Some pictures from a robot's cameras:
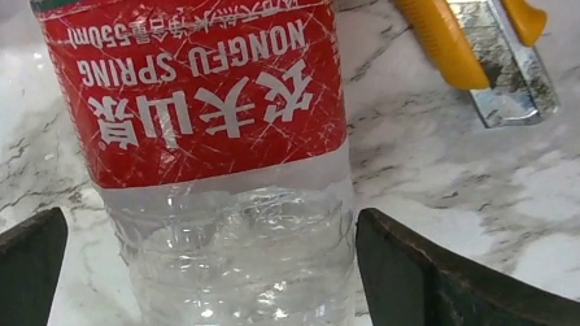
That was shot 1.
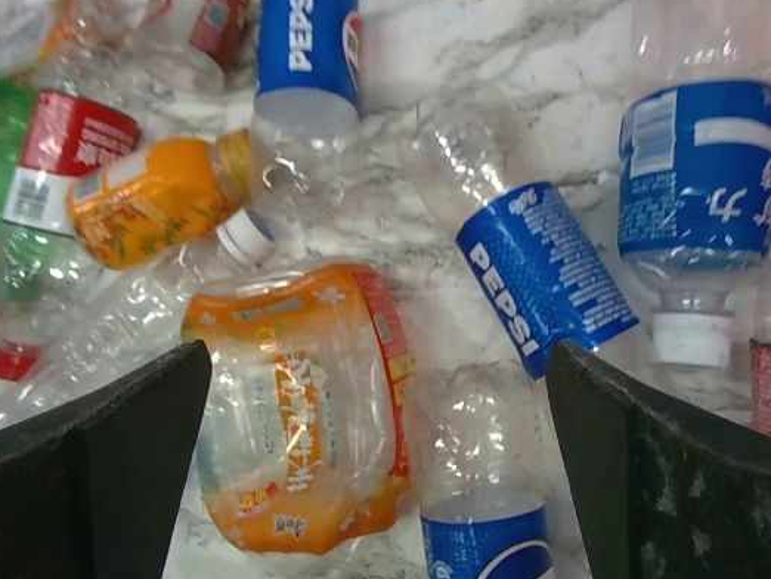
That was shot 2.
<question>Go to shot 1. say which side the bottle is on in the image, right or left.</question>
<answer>Left</answer>
